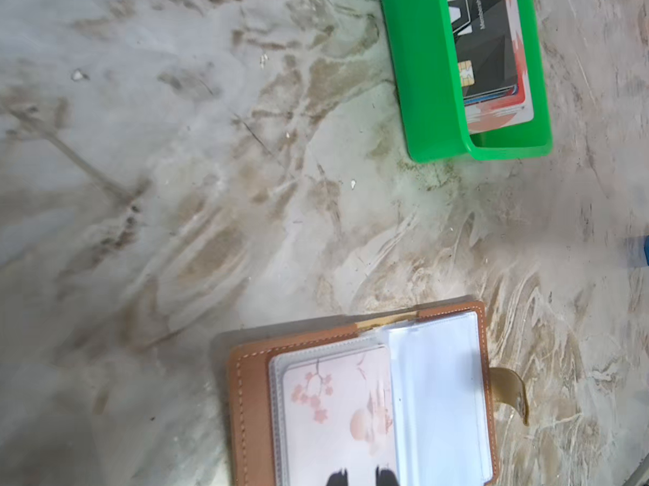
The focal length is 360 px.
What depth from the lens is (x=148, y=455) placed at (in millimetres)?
115

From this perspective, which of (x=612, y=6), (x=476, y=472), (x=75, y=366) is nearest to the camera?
(x=75, y=366)

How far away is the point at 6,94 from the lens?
11.3cm

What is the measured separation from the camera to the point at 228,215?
0.462ft

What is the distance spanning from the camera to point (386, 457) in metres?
0.155

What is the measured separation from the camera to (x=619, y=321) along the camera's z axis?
370mm

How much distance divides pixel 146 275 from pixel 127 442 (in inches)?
1.91

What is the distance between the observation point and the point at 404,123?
0.198 metres

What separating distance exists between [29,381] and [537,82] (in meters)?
0.265

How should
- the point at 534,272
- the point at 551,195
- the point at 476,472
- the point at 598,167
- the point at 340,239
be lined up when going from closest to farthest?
the point at 340,239
the point at 476,472
the point at 534,272
the point at 551,195
the point at 598,167

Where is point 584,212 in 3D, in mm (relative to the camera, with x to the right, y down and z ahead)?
(255, -28, 337)

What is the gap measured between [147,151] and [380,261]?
0.105m

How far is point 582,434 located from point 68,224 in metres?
0.391

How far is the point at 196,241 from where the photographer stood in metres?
0.133

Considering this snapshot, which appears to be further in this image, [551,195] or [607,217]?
[607,217]

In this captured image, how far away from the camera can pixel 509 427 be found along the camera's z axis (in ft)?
0.746

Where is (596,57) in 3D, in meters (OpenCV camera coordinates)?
(0.299, -0.188, 0.393)

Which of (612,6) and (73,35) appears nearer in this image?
(73,35)

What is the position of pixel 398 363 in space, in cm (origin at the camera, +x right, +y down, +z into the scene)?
(3.6, 5.5, 16.9)

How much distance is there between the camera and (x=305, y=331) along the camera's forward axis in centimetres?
15.1

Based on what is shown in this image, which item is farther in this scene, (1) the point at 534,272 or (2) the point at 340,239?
(1) the point at 534,272

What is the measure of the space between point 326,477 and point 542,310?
0.727 feet

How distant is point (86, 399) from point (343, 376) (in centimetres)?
8.8
